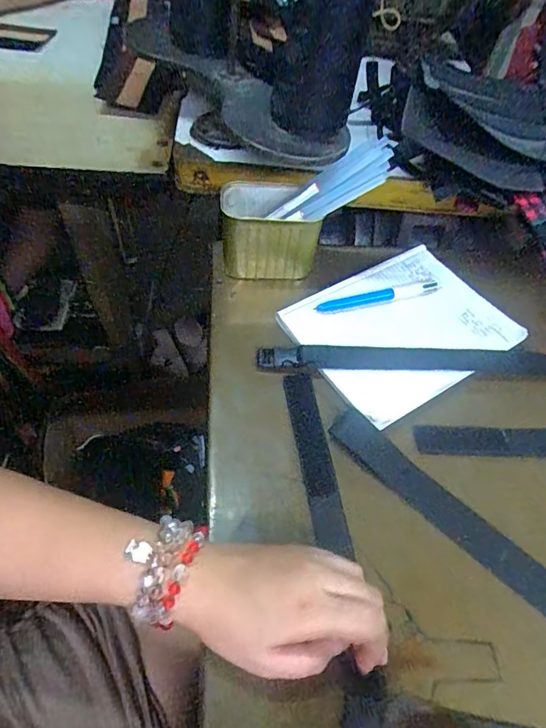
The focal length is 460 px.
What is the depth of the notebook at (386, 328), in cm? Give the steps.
Opposite edges: (276, 316), (527, 336)
Actual size ≈ 24.5 cm
Apparent size = √((527 − 276)² + (336 − 316)²) = 252 px
Distance from the camera = focal length × actual size ÷ apparent size = 460 × 24.5 ÷ 252 = 44.7 cm
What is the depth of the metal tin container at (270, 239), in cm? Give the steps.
Opposite edges: (221, 231), (320, 231)
Actual size ≈ 10.0 cm
Apparent size = 320 − 221 = 99 px
Distance from the camera = focal length × actual size ÷ apparent size = 460 × 10.0 ÷ 99 = 46.5 cm
